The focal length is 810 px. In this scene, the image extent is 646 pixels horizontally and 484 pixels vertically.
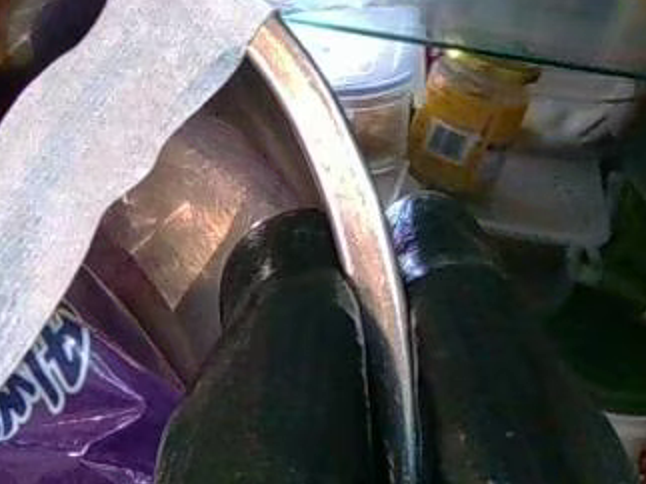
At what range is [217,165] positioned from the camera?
0.121 meters

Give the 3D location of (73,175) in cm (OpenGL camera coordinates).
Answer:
(-3.4, 0.9, -10.9)

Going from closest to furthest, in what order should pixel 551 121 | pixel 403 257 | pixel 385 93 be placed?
pixel 403 257 → pixel 385 93 → pixel 551 121

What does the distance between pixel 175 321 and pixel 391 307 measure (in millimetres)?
54

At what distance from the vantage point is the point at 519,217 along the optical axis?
49.0 centimetres

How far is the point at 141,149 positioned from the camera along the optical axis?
0.342 feet

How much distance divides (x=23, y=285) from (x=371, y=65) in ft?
1.167

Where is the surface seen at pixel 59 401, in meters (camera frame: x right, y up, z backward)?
(-0.033, -0.020, -0.102)

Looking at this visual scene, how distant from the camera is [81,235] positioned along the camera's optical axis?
0.105 metres

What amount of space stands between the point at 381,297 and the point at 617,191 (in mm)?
471

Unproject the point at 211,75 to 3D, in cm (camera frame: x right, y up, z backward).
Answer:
(-1.4, 2.1, -10.1)

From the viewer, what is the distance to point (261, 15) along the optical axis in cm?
9.9

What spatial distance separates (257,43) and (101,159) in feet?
0.089

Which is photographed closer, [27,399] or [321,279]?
[321,279]

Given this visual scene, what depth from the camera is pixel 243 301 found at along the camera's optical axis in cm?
8.3

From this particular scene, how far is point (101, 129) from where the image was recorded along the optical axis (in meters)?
0.109

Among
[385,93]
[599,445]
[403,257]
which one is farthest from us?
[385,93]

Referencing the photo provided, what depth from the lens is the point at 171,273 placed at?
123 millimetres

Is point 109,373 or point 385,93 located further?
point 385,93

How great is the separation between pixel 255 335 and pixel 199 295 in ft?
0.177

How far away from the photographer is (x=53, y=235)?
0.107m

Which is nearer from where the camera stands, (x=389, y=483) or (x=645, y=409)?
(x=389, y=483)
